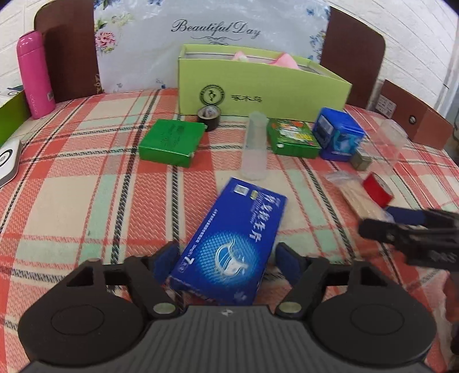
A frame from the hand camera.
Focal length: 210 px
Operator: What's the range from the camera to the green box at x=241, y=87?
(a) 19.2 cm
(b) 27.5 cm
Robot: b
Operator: What's the range from the camera to the blue medicine box at x=222, y=264?
(a) 21.0 cm
(b) 34.4 cm
(c) 12.9 cm
Robot: c
Operator: What's the range from the camera to the brown box at x=399, y=105?
(a) 95.6 cm
(b) 41.0 cm
(c) 62.6 cm
(d) 26.9 cm
Robot: b
Operator: How wide is the blue medicine box at x=222, y=264, so I know how far to open the claw?
(a) 11.4 cm
(b) 5.2 cm
Robot: b
Operator: how far the green box at x=241, y=87 from the brown box at x=399, y=105
(a) 49.2 cm
(b) 23.1 cm
(c) 71.8 cm
(d) 33.7 cm
Robot: a
